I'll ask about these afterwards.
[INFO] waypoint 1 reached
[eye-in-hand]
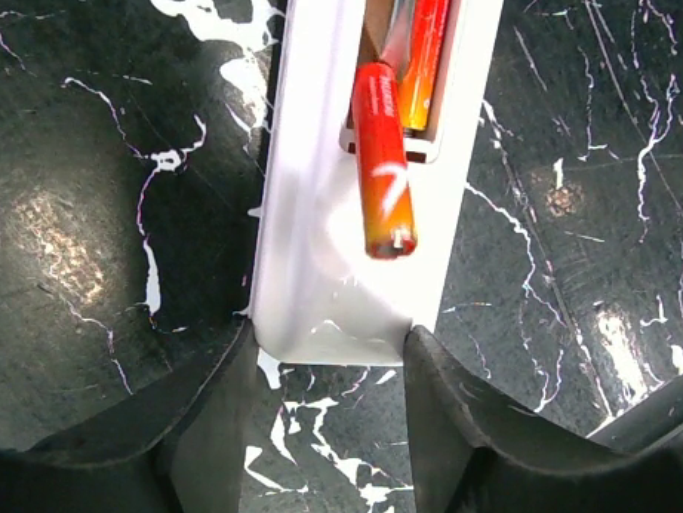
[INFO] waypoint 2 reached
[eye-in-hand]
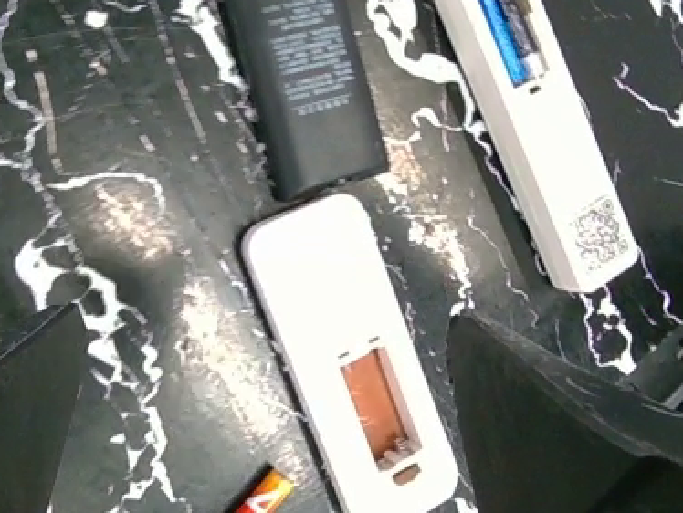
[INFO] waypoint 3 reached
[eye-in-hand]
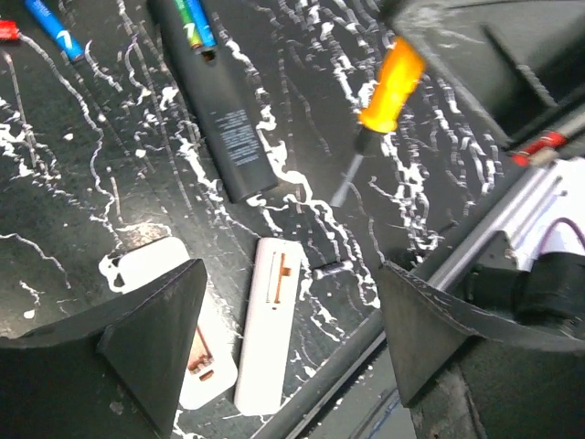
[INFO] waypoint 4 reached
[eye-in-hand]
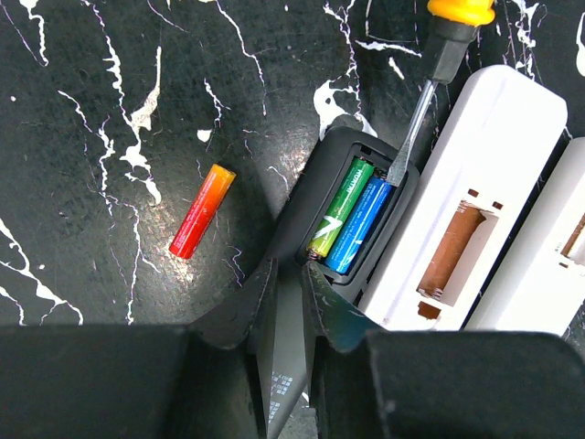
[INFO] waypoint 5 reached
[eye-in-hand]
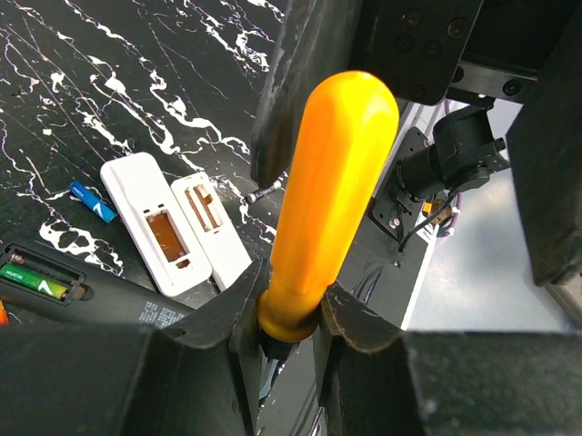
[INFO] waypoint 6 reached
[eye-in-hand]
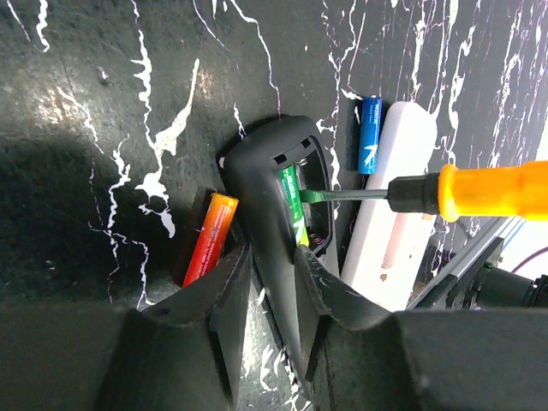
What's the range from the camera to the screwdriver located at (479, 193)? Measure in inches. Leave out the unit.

4.0

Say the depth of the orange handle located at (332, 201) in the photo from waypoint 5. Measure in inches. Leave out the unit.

2.7

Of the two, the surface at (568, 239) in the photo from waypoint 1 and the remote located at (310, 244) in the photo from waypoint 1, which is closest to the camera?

remote located at (310, 244) in the photo from waypoint 1

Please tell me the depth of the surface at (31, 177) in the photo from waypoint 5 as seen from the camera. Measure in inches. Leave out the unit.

11.4

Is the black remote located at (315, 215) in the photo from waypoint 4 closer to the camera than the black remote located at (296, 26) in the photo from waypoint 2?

Yes

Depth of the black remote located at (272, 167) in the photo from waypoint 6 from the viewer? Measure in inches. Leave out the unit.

5.0

